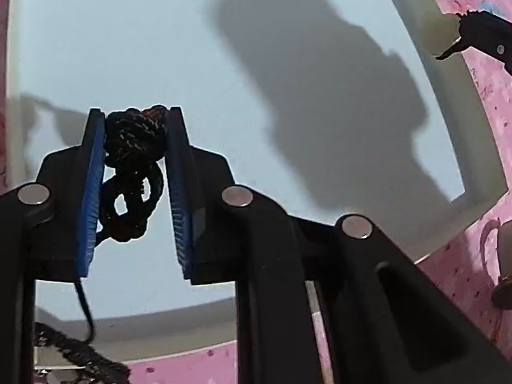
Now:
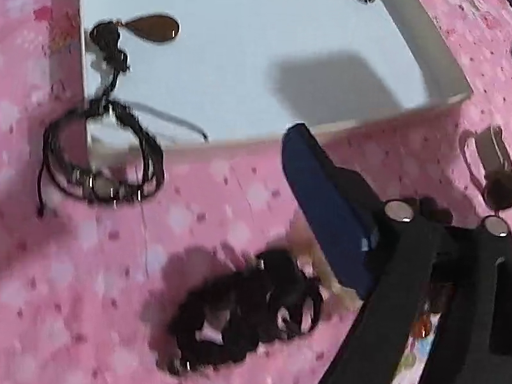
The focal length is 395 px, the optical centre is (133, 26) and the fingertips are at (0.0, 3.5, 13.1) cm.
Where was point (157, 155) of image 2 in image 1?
[121, 374]
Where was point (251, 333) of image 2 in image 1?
out of view
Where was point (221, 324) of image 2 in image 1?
out of view
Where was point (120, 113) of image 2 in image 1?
[68, 346]
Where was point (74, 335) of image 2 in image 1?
out of view
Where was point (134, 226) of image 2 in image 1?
out of view
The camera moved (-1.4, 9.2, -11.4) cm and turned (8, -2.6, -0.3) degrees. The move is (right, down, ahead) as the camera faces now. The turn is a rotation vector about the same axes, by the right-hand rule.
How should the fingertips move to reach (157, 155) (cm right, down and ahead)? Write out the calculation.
In image 1: (121, 374)
Lens distortion: too large to triangulate
Estimated depth ≈ 21.1 cm
Right of the camera ≈ 1.3 cm
Down from the camera ≈ 7.2 cm
Offset = (right, down, depth) - fingertips = (1.3, 7.2, 21.1) - (0.0, 3.5, 13.1) = (1.3, 3.7, 8.0) cm
Would the fingertips close on that exact spot? no
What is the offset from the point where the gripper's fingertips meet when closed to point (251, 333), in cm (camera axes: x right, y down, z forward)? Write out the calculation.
In image 1: out of view, so can't triangulate
Estimated depth ≈ 14.6 cm
Right of the camera ≈ 5.9 cm
Down from the camera ≈ 15.4 cm
Offset = (right, down, depth) - fingertips = (5.9, 15.4, 14.6) - (0.0, 3.5, 13.1) = (5.9, 11.9, 1.5) cm
Would the fingertips close on that exact spot? no
